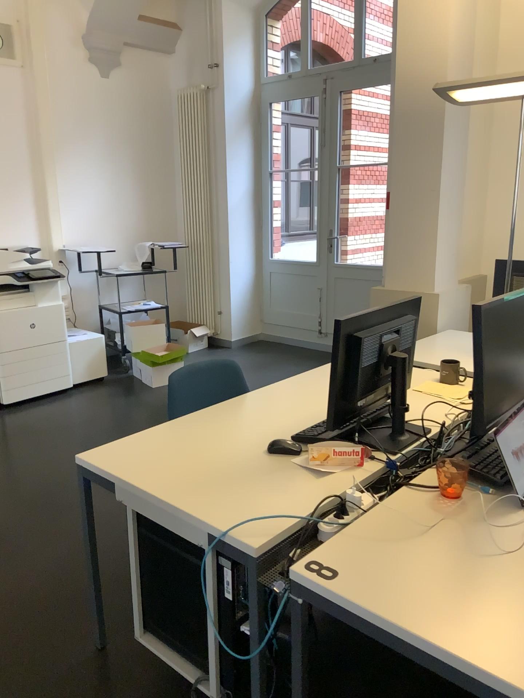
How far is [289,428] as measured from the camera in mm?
2092

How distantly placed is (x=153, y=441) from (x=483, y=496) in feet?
3.43

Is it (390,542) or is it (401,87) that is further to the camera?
(401,87)

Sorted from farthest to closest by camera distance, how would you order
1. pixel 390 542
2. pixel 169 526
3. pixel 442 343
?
pixel 442 343 > pixel 169 526 > pixel 390 542

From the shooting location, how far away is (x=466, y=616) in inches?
44.3

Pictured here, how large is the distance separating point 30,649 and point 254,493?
3.66ft

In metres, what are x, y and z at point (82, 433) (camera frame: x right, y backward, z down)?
(-1.21, -3.94, 0.63)

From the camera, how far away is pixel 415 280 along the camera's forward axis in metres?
3.65

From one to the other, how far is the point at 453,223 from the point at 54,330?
3080 mm

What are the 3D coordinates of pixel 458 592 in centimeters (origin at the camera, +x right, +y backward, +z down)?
(41, -120, 51)

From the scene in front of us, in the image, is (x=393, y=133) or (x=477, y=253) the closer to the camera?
(x=393, y=133)

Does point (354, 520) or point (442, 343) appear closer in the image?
point (354, 520)

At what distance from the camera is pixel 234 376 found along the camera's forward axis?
8.26 feet

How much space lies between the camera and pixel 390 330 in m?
1.89

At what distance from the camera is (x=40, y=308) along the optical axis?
14.9 feet

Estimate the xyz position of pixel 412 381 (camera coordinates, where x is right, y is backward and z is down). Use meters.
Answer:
(0.67, -2.56, 0.18)

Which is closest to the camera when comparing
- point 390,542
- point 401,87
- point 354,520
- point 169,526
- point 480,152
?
point 390,542

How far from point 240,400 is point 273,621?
1107mm

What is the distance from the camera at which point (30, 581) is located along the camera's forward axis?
2.39 meters

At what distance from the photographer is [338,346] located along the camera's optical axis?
70.5 inches

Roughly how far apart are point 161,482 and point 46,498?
5.38 feet

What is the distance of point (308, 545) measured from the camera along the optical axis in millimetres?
1483

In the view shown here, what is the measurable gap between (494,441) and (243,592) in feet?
2.51
